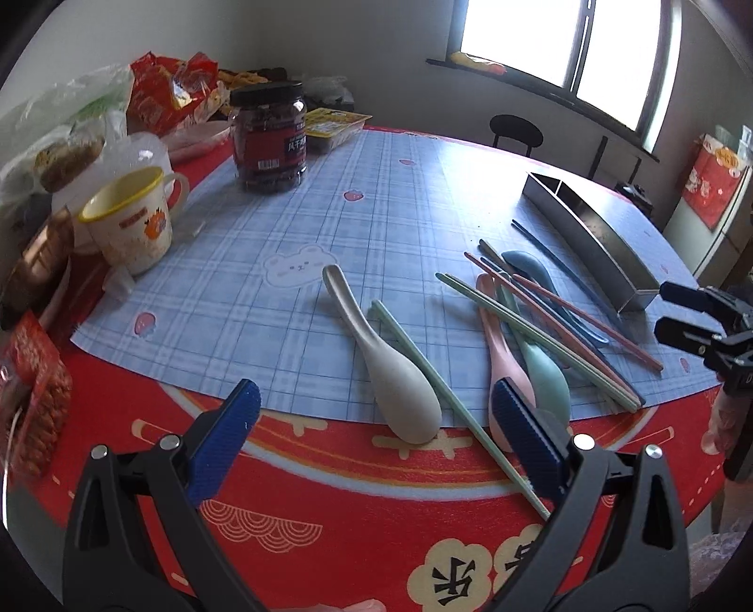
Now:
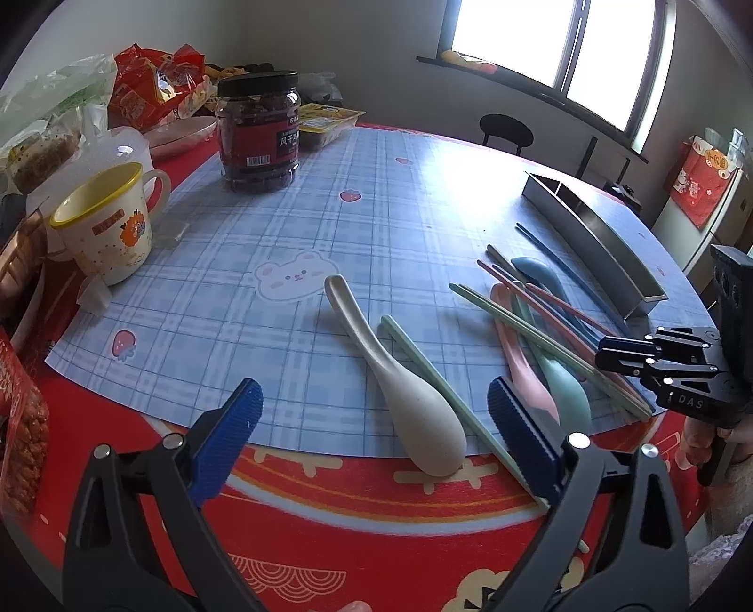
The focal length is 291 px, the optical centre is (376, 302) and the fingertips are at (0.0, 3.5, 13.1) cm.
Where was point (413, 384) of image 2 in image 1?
[394, 359]
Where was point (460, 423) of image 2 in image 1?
[436, 398]
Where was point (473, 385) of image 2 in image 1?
[453, 365]
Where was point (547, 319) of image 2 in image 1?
[532, 309]
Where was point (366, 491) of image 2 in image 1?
[347, 451]
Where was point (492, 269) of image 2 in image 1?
[479, 261]
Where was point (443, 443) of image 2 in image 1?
[418, 412]
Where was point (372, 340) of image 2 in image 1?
[362, 322]
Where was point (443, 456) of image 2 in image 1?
[417, 425]
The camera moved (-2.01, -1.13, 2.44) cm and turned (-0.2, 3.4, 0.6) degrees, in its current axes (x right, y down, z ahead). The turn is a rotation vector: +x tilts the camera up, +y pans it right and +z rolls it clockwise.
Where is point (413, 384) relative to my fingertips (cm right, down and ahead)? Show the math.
Match in image 1: (394, 359)
Lens distortion: small
With the camera's turn undone = (394, 359) rotated by (0.2, -3.4, -0.6) degrees = (377, 358)
Shift in x = 377 - 413 = -36 px
Pixels from centre = 377 - 376 = 1 px
Depth = (focal length · move right - pixels from centre · move ahead) / shift = (291 · (-2.01) - 1 · 2.44) / (-36) = (-584.91 - 2.44) / (-36) = -587.35 / (-36) = 16.3 cm
Right of the camera ≈ 2.1 cm
Down from the camera ≈ 4.8 cm
Offset = (right, down, depth) - fingertips = (2.1, 4.8, 16.3) - (0.0, 3.5, 13.1) = (2.1, 1.3, 3.2) cm
Between the fingers? no
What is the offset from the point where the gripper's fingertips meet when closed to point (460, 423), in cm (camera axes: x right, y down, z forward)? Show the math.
Match in image 1: (436, 398)
Lens distortion: too large to triangulate
Estimated depth ≈ 15.2 cm
Right of the camera ≈ 4.8 cm
Down from the camera ≈ 7.0 cm
Offset = (right, down, depth) - fingertips = (4.8, 7.0, 15.2) - (0.0, 3.5, 13.1) = (4.8, 3.5, 2.1) cm
Between the fingers? no
